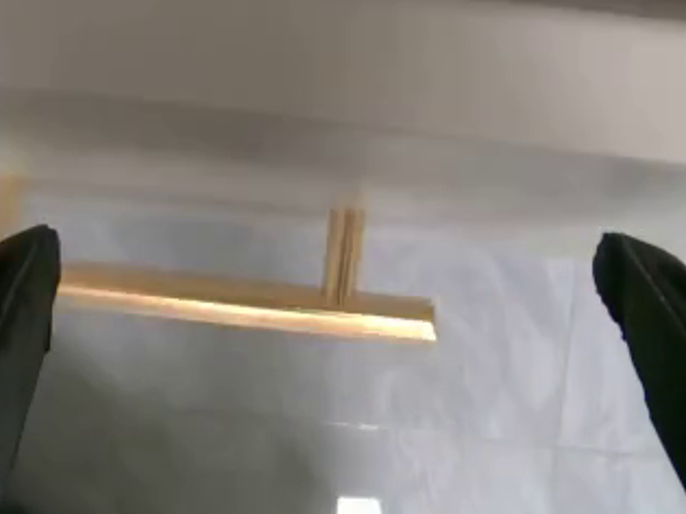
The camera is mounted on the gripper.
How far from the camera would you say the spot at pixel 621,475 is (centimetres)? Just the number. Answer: 61.6
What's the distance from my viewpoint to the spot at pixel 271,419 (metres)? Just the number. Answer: 0.593
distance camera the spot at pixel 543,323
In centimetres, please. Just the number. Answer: 60.5
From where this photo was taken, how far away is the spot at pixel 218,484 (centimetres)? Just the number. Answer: 59.7
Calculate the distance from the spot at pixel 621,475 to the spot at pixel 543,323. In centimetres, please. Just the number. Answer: 14.6
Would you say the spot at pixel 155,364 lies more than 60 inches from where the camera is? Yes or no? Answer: no
